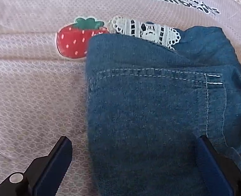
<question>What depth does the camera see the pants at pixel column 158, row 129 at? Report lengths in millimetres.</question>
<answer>About 113 mm.</answer>
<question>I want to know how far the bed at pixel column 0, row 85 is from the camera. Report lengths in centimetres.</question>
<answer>About 13.9 cm.</answer>
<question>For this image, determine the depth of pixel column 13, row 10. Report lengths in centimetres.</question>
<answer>About 19.8 cm.</answer>
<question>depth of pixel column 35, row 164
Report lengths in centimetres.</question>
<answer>About 8.5 cm.</answer>
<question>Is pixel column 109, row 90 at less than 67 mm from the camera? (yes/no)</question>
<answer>No.</answer>
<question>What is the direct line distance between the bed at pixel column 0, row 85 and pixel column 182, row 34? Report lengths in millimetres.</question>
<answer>About 176 mm.</answer>
